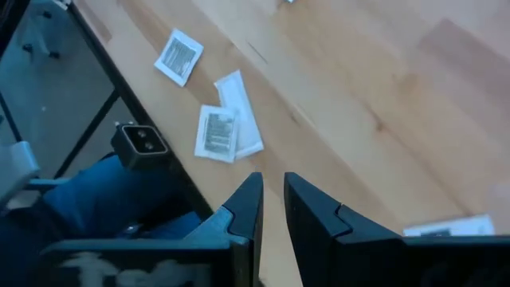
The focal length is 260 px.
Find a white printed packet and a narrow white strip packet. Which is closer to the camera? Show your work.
White printed packet: at (178, 60), depth ~ 31.2 cm
Narrow white strip packet: at (234, 100), depth ~ 27.7 cm
Compare the depths: 27.7 < 31.2
Closer to the camera: narrow white strip packet
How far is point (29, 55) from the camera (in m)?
2.092
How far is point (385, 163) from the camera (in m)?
0.214
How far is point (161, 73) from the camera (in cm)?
32.5
